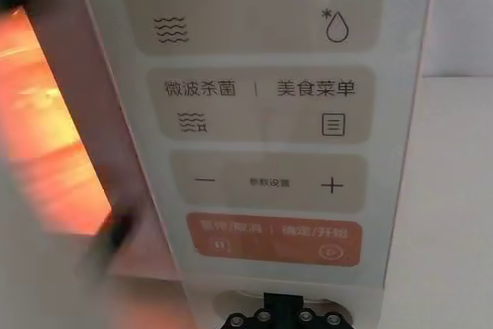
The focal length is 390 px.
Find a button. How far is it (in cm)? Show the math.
Pixel: (263, 180)
Edge pixels: (174, 177), (365, 184)
Size in the image = √((365 − 174)² + (184 − 177)²) = 191 px
Actual size ≈ 5.9 cm
Depth = focal length × actual size / size in the image = 390 × 5.9 / 191 = 12.0 cm
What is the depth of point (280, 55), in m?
0.094
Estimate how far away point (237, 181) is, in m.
0.121
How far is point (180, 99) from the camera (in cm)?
10.6
